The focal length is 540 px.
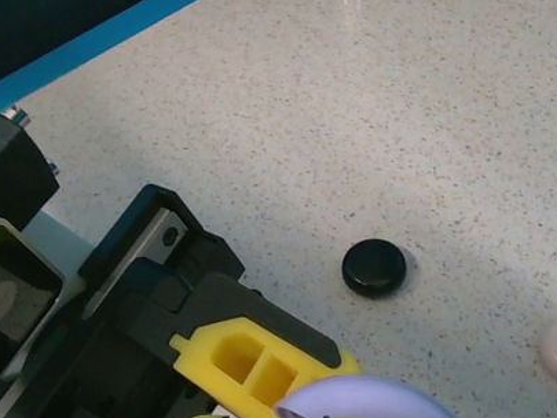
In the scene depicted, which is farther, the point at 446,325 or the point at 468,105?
the point at 468,105

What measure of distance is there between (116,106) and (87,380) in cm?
50.4

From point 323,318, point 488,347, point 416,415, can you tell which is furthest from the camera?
point 323,318

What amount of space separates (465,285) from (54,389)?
338 millimetres

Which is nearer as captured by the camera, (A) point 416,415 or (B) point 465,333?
(A) point 416,415

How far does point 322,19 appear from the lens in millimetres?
638

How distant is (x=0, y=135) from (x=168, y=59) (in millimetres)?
578

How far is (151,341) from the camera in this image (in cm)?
13.4

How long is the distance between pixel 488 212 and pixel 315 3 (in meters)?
0.35

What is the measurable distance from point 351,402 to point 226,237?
375 millimetres

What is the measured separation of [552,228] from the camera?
424 mm

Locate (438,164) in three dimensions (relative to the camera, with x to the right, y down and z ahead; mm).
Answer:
(141, -39, 481)

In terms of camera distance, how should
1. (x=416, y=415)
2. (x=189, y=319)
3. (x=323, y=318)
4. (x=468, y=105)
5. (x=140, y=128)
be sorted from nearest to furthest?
(x=416, y=415) < (x=189, y=319) < (x=323, y=318) < (x=468, y=105) < (x=140, y=128)

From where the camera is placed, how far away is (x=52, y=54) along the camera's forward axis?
69.8 centimetres

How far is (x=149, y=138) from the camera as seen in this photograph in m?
0.56

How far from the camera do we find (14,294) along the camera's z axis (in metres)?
0.11

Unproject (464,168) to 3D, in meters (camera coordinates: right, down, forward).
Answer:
(0.162, -0.035, 0.474)

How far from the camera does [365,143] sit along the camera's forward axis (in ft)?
1.67

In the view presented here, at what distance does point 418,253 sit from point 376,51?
0.26 metres

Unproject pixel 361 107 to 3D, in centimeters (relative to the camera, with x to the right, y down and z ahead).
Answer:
(8.1, -9.9, 53.9)

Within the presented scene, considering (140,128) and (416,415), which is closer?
(416,415)

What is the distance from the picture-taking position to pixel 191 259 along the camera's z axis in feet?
0.55

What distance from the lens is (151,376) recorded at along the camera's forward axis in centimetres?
14.6
